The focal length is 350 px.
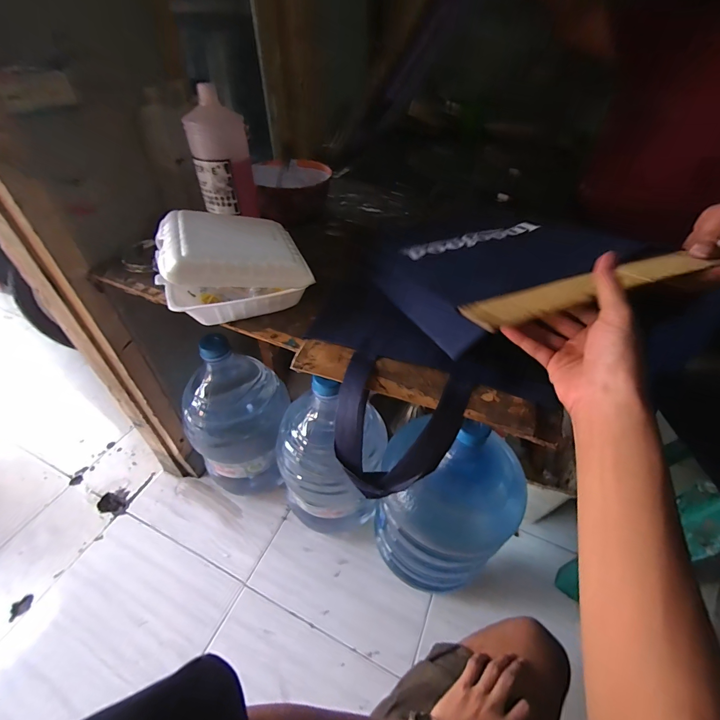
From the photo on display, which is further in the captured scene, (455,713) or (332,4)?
(332,4)

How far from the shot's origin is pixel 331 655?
73.1 cm

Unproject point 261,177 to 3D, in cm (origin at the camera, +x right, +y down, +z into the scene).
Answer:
(-20.7, -38.3, 73.4)

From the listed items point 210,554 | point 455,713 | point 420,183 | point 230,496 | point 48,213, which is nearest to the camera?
point 455,713

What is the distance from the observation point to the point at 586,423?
11.06 inches

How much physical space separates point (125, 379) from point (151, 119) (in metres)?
0.477

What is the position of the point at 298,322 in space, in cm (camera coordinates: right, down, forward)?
(-8.5, -5.2, 48.7)

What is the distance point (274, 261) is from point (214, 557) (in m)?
0.785

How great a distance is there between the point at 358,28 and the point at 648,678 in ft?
4.210

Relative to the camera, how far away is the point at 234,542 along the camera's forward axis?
0.892m

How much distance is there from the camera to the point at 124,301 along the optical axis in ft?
2.124

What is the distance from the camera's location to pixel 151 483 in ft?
3.289

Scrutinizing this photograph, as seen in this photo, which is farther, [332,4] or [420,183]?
[420,183]

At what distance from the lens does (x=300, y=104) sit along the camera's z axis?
40.42 inches

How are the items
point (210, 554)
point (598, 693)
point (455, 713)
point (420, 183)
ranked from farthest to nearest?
point (420, 183) > point (210, 554) > point (455, 713) > point (598, 693)

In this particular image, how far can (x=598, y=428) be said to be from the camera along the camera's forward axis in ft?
0.893

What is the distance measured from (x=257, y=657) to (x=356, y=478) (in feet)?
2.045

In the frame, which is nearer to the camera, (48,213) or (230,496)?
(48,213)

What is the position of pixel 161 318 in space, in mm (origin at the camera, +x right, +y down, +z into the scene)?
(-411, -85, 726)

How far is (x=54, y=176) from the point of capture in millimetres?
496

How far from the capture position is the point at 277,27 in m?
0.894

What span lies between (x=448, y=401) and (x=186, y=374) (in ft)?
2.220

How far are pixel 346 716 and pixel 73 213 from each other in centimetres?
77.1
